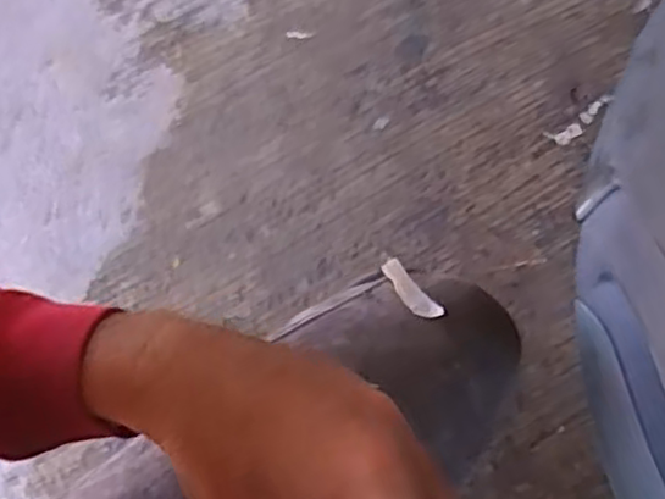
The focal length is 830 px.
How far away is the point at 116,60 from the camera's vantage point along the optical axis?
106.5 cm

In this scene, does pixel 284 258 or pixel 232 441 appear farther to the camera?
pixel 284 258

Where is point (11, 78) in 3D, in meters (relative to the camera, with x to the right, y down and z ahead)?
(-0.387, -0.207, 1.074)

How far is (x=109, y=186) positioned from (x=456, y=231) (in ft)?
1.349

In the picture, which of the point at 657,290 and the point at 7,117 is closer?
the point at 657,290

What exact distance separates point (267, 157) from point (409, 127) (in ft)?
0.559

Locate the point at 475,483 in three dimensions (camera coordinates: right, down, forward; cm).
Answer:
(14.0, 23.1, 79.6)

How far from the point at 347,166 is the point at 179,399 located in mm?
679

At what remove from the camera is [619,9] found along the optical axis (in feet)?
3.394

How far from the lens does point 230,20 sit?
1.084 metres

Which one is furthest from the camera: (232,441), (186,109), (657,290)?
(186,109)

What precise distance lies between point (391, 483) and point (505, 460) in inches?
20.80

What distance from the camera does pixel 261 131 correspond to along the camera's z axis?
39.71 inches

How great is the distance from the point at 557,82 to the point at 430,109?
0.528 feet

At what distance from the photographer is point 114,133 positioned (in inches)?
40.05

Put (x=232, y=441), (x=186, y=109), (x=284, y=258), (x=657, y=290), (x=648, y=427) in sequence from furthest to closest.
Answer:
(x=186, y=109), (x=284, y=258), (x=648, y=427), (x=657, y=290), (x=232, y=441)

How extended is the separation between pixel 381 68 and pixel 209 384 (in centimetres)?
77.5

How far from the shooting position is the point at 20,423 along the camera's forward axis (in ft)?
1.184

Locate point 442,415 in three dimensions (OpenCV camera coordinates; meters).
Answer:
(0.073, 0.111, 0.543)

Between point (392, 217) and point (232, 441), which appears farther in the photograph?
point (392, 217)

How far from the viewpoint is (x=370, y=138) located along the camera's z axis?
98.4 centimetres

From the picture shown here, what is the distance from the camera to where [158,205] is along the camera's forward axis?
98.8 cm

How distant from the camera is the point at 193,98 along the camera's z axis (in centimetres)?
103.8
